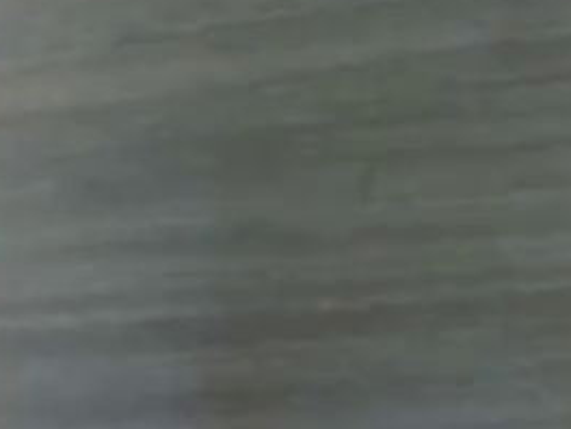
How far back from the lens is pixel <133, 222>?
16 centimetres
Tell me how far it is between pixel <251, 406> and pixel <133, 222>.
3 centimetres
Pixel <232, 284> to pixel <399, 365>, how far?
2 centimetres
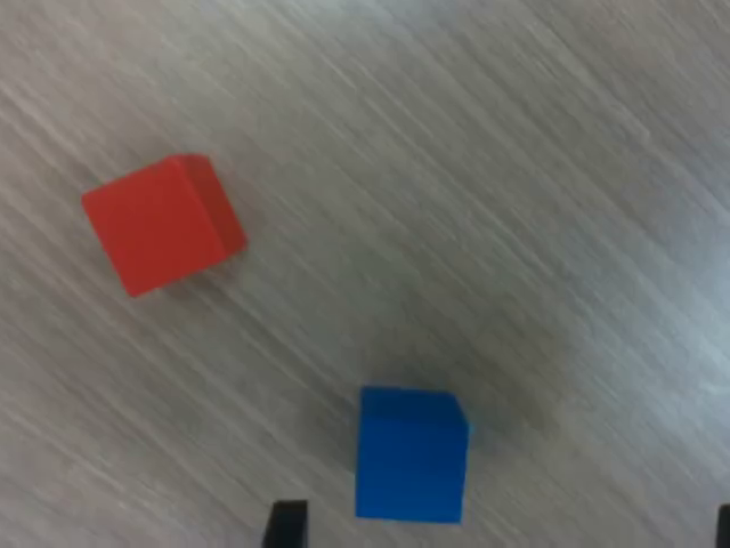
How far back from the lens is pixel <517, 225>?
18 centimetres
Tell me how far it is between pixel <543, 440> and pixel <537, 530>.
3 centimetres
Pixel <517, 225> to pixel <283, 370>, how far?
7 centimetres
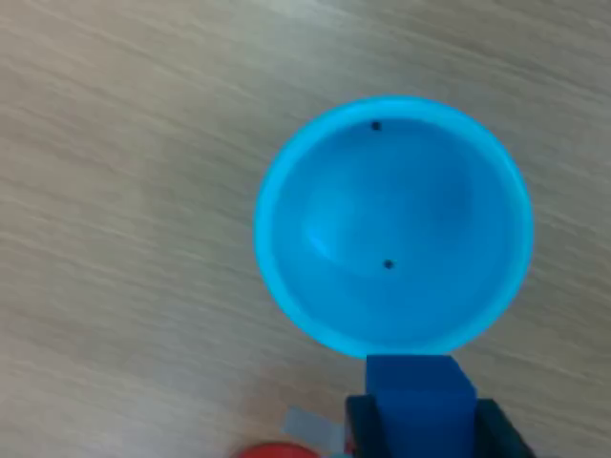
How far back from the lens is pixel <338, 437>?
32 centimetres
Tell me how far it is between pixel <384, 253> and pixel <316, 437>.
12 centimetres
Pixel <357, 281> to pixel <338, 437>, how far?
10 centimetres
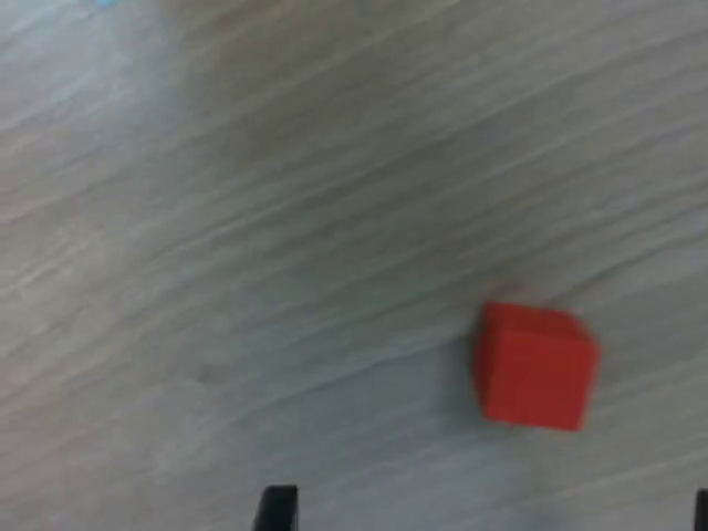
How far back from the lens is pixel <578, 151>?
18 centimetres
Tell me how far it is between pixel <500, 497> and pixel <578, 151>.
11 centimetres
Pixel <190, 217> to pixel <345, 427>, how far?
8 centimetres
